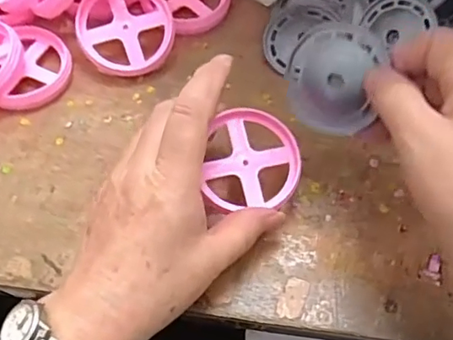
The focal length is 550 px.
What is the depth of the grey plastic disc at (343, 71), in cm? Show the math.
Endpoints: (336, 21), (337, 135)
Physical size ≈ 6.2 cm
Size in the image = √((337 − 336)² + (135 − 21)²) = 114 px
Distance = focal length × physical size / size in the image = 550 × 6.2 / 114 = 29.9 cm
